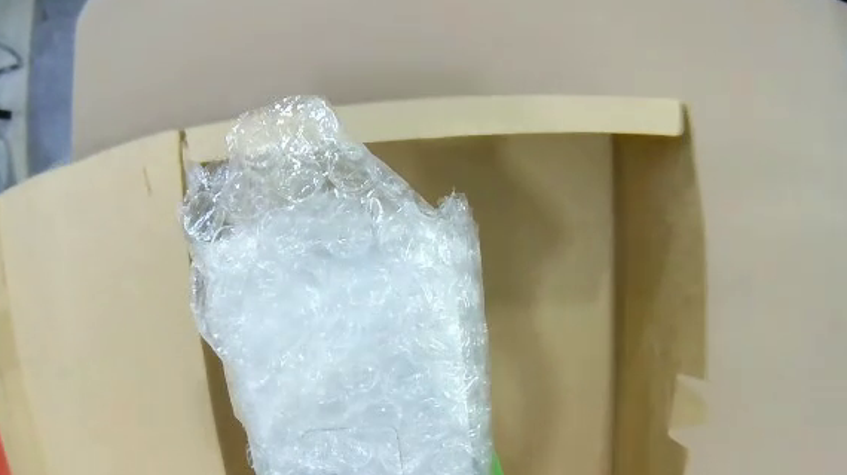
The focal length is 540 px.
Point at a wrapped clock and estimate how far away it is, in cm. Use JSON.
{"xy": [345, 383], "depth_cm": 10.3}
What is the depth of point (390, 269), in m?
0.099
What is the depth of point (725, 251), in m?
0.249
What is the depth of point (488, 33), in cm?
23.8
